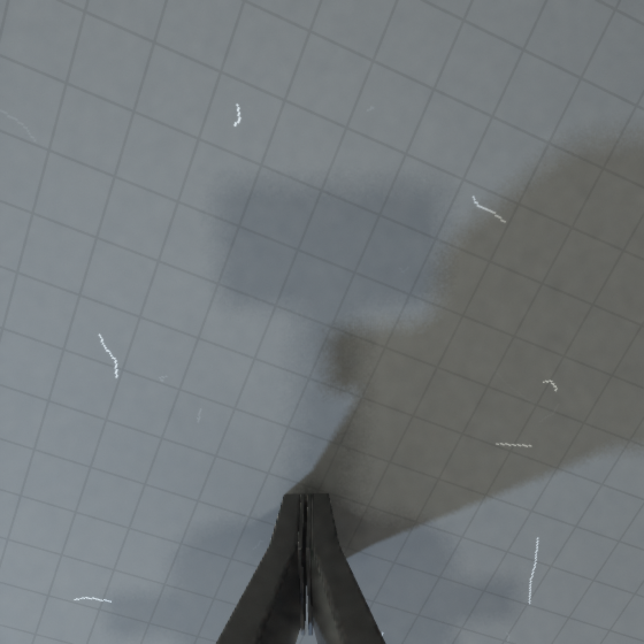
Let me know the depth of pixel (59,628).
Roughly 0.142 metres.
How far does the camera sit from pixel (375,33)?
Roughly 0.105 metres.
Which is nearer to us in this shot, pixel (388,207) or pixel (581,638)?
Pixel (388,207).
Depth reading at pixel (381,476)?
Roughly 0.133 metres.
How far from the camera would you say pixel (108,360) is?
Roughly 0.121 metres.
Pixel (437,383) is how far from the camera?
Roughly 0.127 metres.
